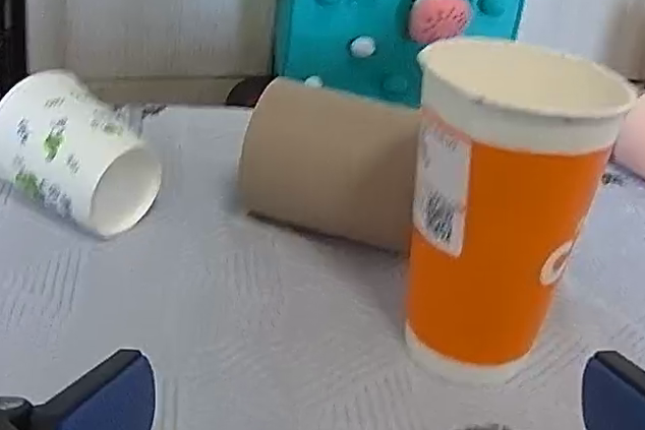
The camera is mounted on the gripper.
Which way, left or right, should you tell someone standing in front of the camera and facing it to turn so the orange paper cup near (x=494, y=207) is straight ahead?
=> left
In the camera view, does sliding the brown cup near (x=327, y=174) toward the orange paper cup near (x=494, y=207) mean moving it left or right?
=> right
